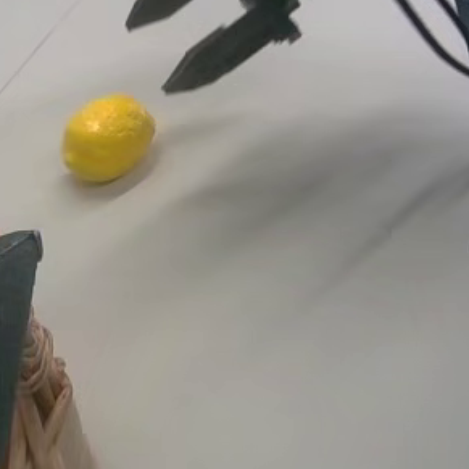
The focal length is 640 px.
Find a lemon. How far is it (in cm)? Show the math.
Location: (108, 136)
Opposite edges: (72, 172), (141, 104)
Apparent size = √((141 - 72)² + (172 - 104)²) = 97 px
True size ≈ 6.4 cm
Distance from the camera = focal length × true size / apparent size = 640 × 6.4 / 97 = 42.2 cm
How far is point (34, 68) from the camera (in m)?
0.572
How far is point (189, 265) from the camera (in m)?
0.368
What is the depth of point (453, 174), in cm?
41.5
